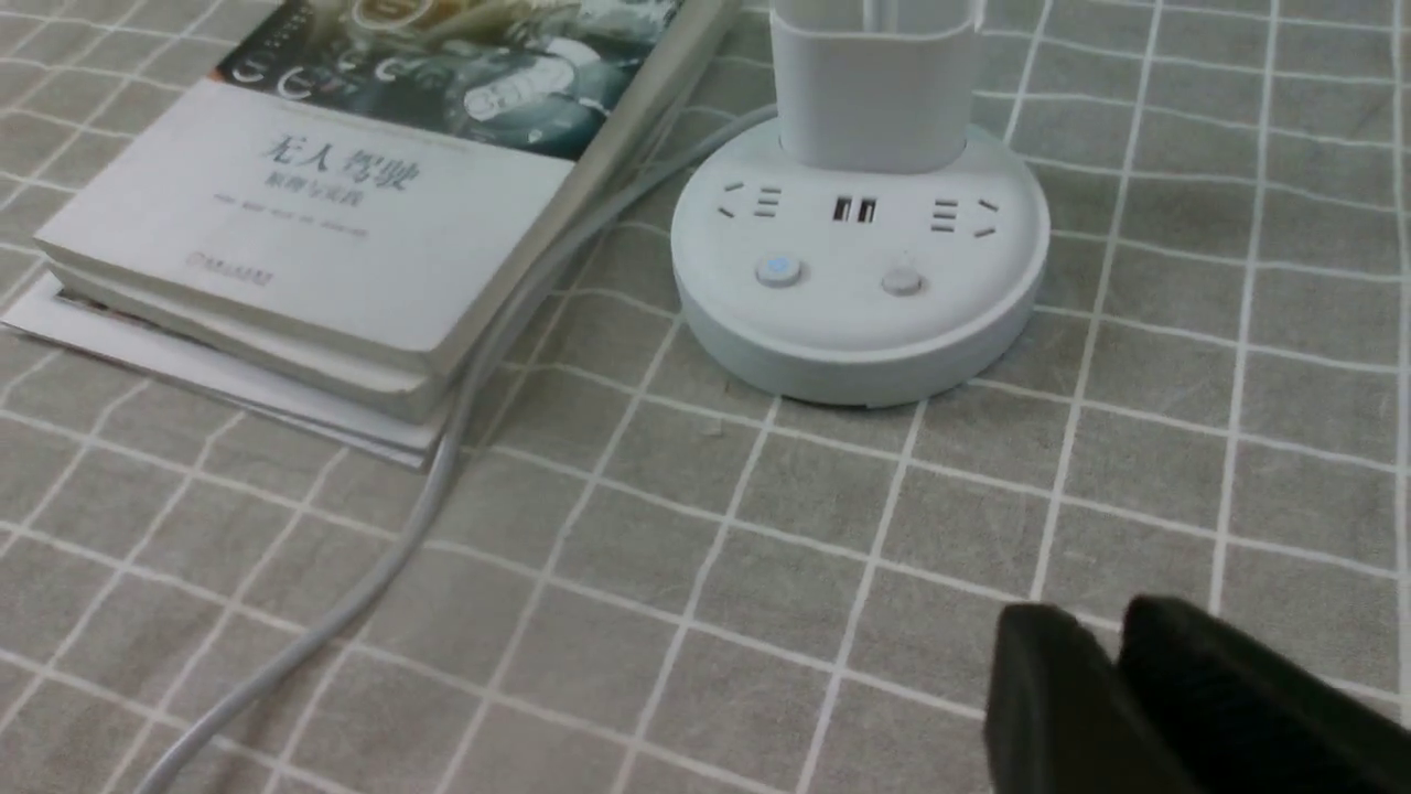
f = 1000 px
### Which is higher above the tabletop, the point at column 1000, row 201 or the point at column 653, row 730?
point at column 1000, row 201

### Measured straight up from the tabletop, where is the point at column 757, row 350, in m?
0.021

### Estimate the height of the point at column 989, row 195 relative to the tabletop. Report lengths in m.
0.030

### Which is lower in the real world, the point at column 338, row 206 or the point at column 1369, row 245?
point at column 1369, row 245

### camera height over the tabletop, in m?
0.284

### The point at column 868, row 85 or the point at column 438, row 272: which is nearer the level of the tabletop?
point at column 438, row 272

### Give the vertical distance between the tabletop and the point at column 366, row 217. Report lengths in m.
0.034

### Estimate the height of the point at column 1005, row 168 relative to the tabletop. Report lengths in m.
0.029

